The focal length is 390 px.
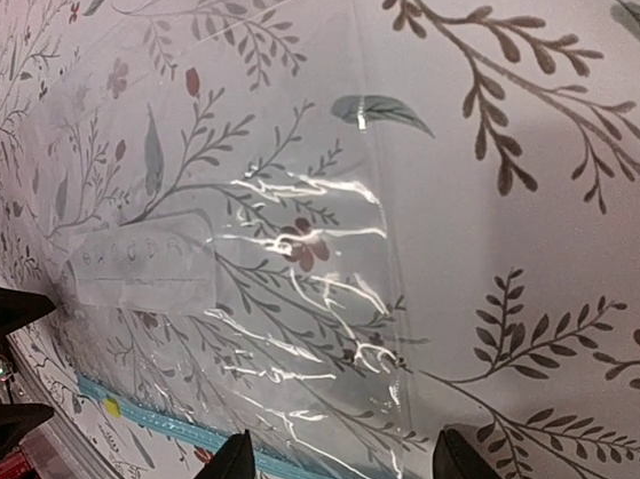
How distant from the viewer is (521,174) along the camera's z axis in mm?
71

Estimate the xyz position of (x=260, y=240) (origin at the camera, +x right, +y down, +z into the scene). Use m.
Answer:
(-0.017, 0.000, 0.109)

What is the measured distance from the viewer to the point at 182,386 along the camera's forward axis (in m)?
0.15

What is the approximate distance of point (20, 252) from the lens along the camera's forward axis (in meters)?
0.24

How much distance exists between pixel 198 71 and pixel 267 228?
0.05 meters

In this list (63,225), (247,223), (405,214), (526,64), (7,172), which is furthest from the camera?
(7,172)

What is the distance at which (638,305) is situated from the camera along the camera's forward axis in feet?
0.20

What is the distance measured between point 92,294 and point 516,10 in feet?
0.68

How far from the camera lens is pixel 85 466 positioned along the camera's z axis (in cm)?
30.0

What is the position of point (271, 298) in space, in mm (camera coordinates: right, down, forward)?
(-14, 17, 112)

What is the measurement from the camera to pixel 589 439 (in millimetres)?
71

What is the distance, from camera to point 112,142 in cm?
14.1

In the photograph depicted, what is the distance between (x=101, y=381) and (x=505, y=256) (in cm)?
22.8

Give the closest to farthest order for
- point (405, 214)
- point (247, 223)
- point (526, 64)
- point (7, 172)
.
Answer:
point (526, 64)
point (405, 214)
point (247, 223)
point (7, 172)

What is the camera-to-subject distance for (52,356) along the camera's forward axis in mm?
251

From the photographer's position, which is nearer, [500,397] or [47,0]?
[500,397]

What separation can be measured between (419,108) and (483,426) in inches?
3.11

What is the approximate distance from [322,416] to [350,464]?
0.02 m

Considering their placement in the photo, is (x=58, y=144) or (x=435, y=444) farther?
(x=58, y=144)

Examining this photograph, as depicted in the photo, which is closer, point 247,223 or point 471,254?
point 471,254

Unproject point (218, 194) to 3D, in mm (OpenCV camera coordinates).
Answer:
(-31, -13, 114)

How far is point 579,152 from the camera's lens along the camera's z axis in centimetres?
6.4
